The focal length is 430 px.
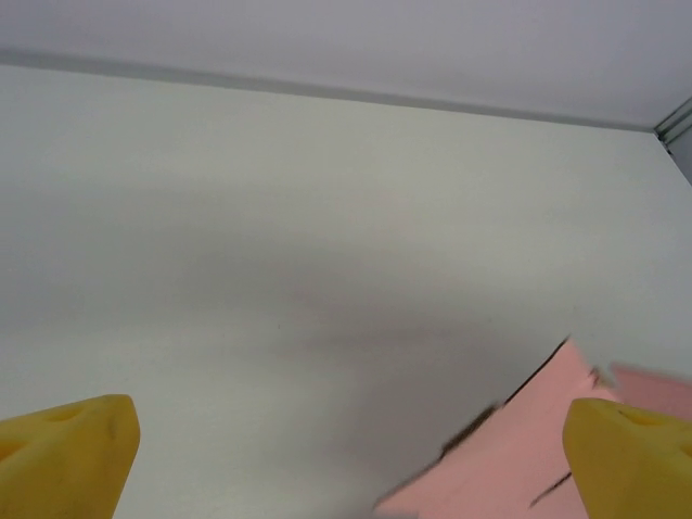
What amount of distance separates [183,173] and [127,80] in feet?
0.38

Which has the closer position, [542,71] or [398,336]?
[398,336]

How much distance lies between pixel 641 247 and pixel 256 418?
490mm

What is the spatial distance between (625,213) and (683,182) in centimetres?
17.6

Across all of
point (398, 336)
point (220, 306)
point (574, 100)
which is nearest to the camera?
point (220, 306)

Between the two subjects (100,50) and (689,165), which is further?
(689,165)

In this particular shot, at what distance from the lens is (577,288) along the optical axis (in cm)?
44.2

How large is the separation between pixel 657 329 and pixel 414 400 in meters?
0.31

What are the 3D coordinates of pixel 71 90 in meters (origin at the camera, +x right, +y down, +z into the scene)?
(-0.238, -0.146, 0.362)

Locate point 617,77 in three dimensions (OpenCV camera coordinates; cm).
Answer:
(37.9, -25.3, 59.0)

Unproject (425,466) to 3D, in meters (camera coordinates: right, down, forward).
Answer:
(0.057, 0.147, 0.302)

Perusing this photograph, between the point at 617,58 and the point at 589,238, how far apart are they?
0.26 m

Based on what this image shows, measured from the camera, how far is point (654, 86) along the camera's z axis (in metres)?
0.63

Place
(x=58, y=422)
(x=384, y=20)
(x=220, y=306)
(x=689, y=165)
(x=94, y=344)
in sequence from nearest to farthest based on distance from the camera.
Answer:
(x=58, y=422)
(x=94, y=344)
(x=220, y=306)
(x=384, y=20)
(x=689, y=165)

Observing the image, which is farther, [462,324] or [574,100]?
[574,100]

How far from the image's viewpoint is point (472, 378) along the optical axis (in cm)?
34.9

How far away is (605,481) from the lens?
0.268 feet

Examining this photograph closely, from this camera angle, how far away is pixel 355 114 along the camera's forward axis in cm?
46.4

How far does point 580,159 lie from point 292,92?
38.8 cm

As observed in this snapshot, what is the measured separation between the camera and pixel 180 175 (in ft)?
1.17

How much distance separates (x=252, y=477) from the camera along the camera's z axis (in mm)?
264

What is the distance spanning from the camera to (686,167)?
0.69 metres

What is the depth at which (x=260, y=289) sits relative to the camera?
329 mm
